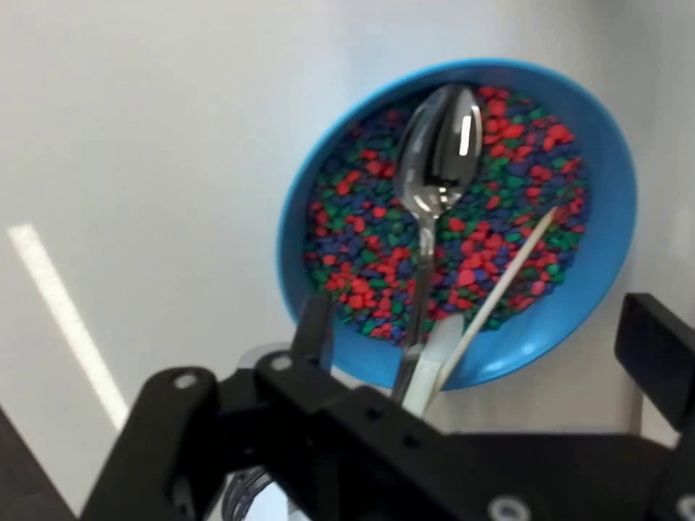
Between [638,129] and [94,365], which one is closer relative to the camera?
[638,129]

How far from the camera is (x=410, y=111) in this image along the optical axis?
9.71 inches

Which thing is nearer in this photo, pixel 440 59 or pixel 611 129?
pixel 611 129

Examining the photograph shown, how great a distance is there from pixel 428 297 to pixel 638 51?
178 millimetres

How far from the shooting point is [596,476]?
0.08 metres

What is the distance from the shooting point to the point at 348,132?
247mm

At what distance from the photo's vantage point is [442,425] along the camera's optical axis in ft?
1.32

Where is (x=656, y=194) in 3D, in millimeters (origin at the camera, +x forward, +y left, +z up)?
(328, -197, 42)

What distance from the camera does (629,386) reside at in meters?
0.41

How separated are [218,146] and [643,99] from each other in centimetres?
24.0

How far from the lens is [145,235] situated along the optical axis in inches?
11.89

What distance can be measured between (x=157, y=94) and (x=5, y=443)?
144.9 centimetres

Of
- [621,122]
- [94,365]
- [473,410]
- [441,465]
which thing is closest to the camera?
[441,465]

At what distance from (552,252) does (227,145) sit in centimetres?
18.3

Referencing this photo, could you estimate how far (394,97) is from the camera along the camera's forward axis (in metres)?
0.24

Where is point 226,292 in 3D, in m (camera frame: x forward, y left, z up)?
(0.324, 0.072, -0.019)

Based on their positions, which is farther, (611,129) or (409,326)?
(409,326)

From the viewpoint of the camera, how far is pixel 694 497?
0.07m

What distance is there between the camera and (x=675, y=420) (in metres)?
0.13

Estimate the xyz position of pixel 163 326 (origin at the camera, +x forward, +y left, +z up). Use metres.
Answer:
(0.332, 0.112, -0.041)

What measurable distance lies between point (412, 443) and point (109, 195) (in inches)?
10.01

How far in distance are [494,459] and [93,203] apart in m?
0.27

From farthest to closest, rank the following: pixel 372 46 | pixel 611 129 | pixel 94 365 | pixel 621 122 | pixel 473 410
pixel 473 410
pixel 94 365
pixel 621 122
pixel 372 46
pixel 611 129
